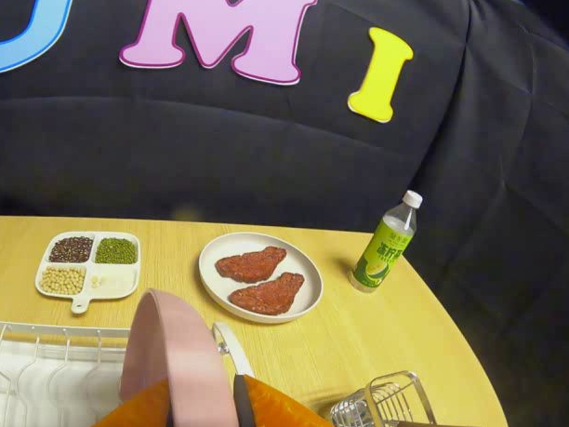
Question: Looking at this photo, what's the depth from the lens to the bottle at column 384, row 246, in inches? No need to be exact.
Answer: ~19in

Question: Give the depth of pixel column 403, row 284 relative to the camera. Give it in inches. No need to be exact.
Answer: ~24in

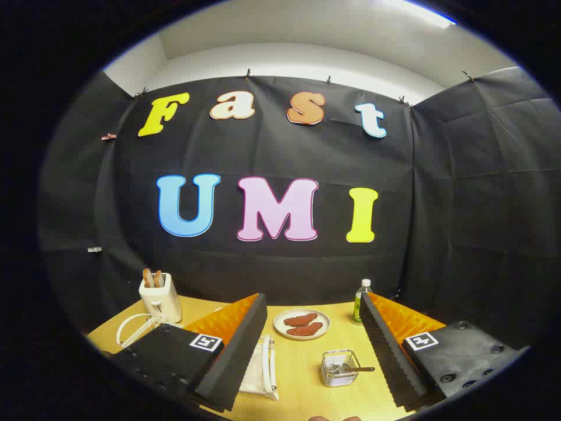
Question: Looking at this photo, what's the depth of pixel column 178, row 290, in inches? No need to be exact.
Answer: ~30in

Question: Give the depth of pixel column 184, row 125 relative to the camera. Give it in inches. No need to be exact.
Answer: ~30in

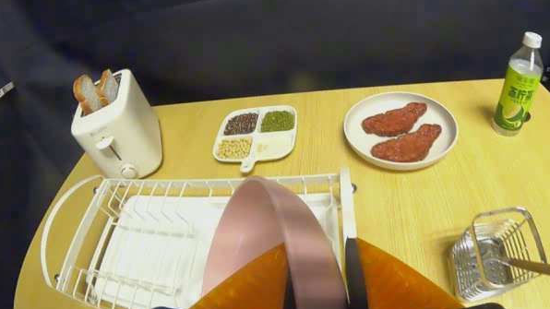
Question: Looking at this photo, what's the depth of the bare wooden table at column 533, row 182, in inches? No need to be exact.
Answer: ~14in

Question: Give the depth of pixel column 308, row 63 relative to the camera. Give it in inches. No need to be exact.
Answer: ~26in

